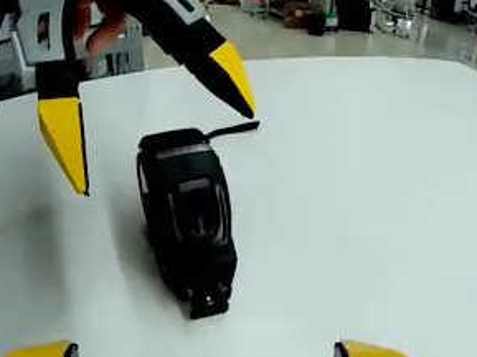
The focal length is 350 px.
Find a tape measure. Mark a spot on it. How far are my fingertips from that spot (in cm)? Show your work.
Where the fingertips would meet: at (220, 342), depth: about 12.5 cm
Tape measure: at (188, 210), depth: about 18.2 cm
Forward = object depth - fingertip depth = 18.2 - 12.5 = 5.7 cm
Right of the fingertips: about -1.5 cm
Down from the fingertips: about -4.7 cm
Total distance = sqrt(forward^2 + right^2 + down^2) = sqrt(5.7^2 + (-1.5)^2 + (-4.7)^2) = 7.5 cm
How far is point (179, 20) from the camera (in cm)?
18.0
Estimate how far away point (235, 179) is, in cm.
31.4
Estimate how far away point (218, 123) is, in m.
0.404
